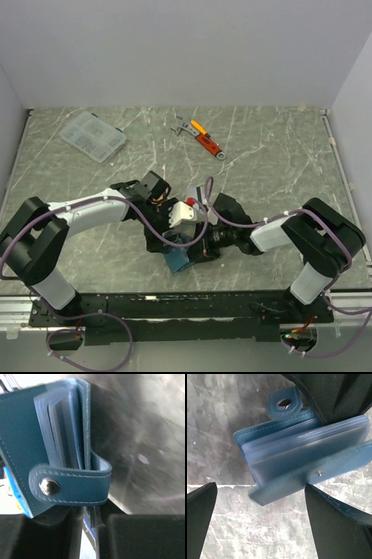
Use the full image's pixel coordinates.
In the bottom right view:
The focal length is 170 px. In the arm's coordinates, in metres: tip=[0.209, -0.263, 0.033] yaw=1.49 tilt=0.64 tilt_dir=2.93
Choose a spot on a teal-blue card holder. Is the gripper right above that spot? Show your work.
Teal-blue card holder: pixel (304, 453)
Where the gripper would land: (259, 478)
Offset right in the image ≈ 0.030 m
Offset up in the image ≈ 0.035 m
Image right, in the arm's axes = (cos(yaw), sin(yaw)) = (cos(1.49), sin(1.49)) = (0.081, 0.997)
Image up, in the arm's axes = (-sin(yaw), cos(yaw)) = (-0.997, 0.081)
Move = offset right * image right + offset up * image up = 0.030 * (0.081, 0.997) + 0.035 * (-0.997, 0.081) = (-0.032, 0.033) m
Target = tip + move = (0.209, -0.263) + (-0.032, 0.033) = (0.177, -0.230) m
Length of the move = sqrt((-0.032)^2 + 0.033^2) = 0.046 m
Lined up (within 0.02 m)? 0.046 >= 0.02, so no
